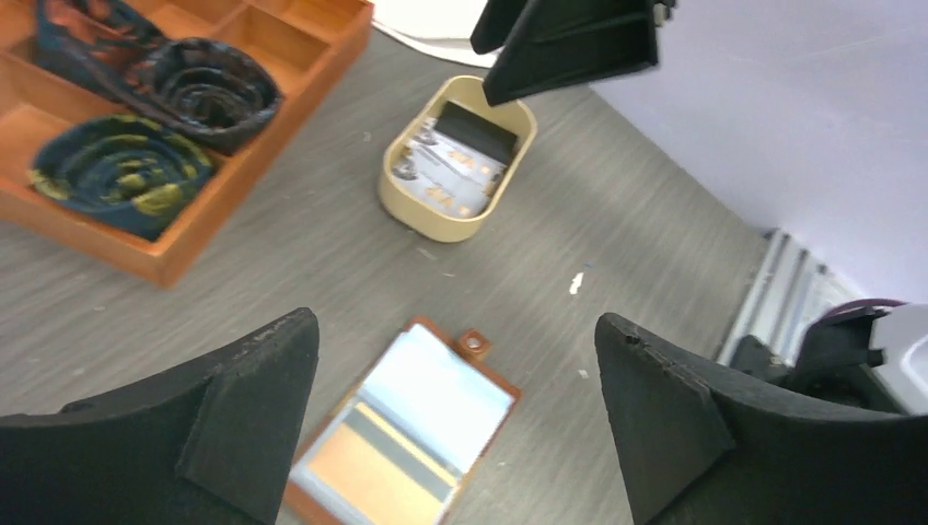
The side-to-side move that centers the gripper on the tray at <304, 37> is 0.144 metres to the left.
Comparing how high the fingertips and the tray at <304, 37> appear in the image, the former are lower.
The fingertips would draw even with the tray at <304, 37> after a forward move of 0.358 metres.
